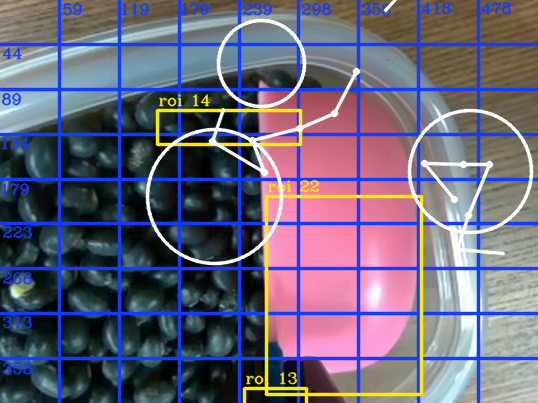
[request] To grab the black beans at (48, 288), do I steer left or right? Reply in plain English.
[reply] Hmm, left.
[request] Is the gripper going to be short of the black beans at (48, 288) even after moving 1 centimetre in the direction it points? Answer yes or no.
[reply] yes
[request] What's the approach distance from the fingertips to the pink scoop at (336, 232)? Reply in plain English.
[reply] That'd be 2.9 centimetres.
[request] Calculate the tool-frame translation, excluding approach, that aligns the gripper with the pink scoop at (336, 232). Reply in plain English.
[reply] Jog 1.2 centimetres right and 1.5 centimetres up.
